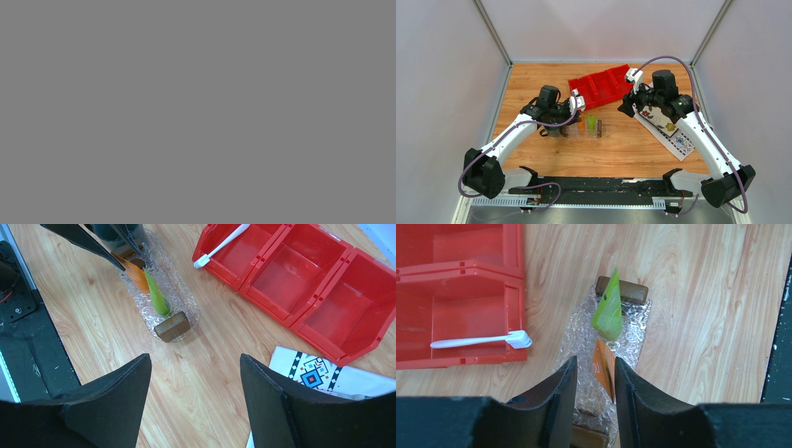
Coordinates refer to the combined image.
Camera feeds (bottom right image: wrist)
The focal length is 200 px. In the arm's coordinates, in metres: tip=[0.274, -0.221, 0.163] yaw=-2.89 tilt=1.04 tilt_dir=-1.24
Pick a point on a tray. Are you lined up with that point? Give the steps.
Tray: at (471, 319)
Where the gripper would land if lowered vertically: (609, 364)
Gap right in the picture ≈ -0.225 m
Gap up in the picture ≈ 0.068 m
Picture right, in the arm's axes = (cos(yaw), sin(yaw)) = (cos(-2.89), sin(-2.89)) = (-0.969, -0.249)
Picture up, in the arm's axes = (-sin(yaw), cos(yaw)) = (0.249, -0.969)
Move = gap right × picture right + gap up × picture up = -0.225 × (-0.969, -0.249) + 0.068 × (0.249, -0.969) = (0.235, -0.010) m
Goal = tip + move = (0.274, -0.221) + (0.235, -0.010) = (0.509, -0.231) m
Distance to move = √(0.235² + (-0.010)²) = 0.235 m
Lined up (within 0.02 m)? 0.235 ≥ 0.02, so no
